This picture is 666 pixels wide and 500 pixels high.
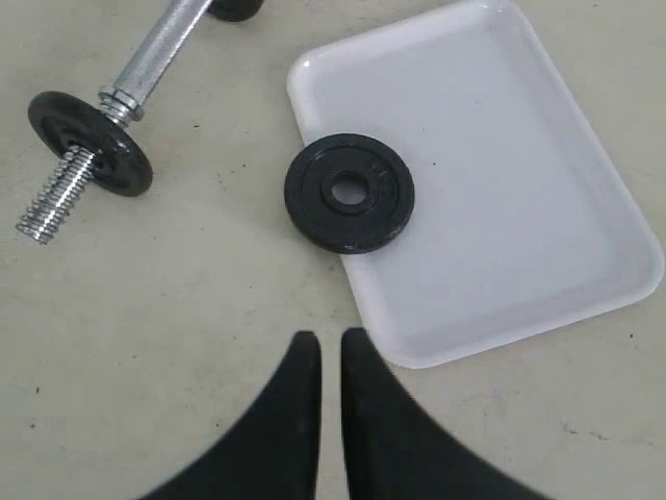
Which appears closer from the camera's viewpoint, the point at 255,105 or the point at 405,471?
the point at 405,471

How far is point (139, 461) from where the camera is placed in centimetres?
32.6

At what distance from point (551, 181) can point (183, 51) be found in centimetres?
32.0

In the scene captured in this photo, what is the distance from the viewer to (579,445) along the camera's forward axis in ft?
1.001

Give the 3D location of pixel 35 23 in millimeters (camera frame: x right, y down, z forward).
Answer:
(-273, -188, 478)

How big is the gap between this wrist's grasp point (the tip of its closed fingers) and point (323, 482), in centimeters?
22.7

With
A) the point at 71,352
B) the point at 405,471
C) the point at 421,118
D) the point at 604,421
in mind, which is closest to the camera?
the point at 405,471

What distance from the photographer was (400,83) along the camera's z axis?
413 mm

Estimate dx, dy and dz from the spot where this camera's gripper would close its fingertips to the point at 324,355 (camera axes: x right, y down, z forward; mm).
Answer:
(-4, 53, 219)

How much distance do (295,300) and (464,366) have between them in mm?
120

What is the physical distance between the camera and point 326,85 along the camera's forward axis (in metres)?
0.417

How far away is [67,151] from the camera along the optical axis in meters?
0.340

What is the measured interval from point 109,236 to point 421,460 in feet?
1.207

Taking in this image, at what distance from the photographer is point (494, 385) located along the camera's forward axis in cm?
32.2

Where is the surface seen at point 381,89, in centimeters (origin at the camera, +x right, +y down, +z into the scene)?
(4.0, -11.1, 41.3)

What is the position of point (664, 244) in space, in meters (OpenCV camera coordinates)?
(0.221, 0.011, 0.343)

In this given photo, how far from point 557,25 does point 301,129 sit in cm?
22.5

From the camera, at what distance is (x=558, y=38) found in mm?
416

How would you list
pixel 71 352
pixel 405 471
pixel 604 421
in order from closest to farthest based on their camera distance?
1. pixel 405 471
2. pixel 604 421
3. pixel 71 352

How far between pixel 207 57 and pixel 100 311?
0.227 meters

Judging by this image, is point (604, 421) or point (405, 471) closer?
point (405, 471)

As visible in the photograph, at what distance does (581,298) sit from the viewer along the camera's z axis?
335mm

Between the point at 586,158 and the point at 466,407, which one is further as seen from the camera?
the point at 586,158

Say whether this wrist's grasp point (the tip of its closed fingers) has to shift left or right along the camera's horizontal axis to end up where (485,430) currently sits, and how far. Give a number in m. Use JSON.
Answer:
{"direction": "right", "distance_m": 0.094}

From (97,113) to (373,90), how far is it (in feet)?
0.678

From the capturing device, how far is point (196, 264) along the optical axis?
0.373 meters

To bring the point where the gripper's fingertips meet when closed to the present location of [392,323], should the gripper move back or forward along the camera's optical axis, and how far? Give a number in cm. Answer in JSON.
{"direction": "forward", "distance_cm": 22.1}
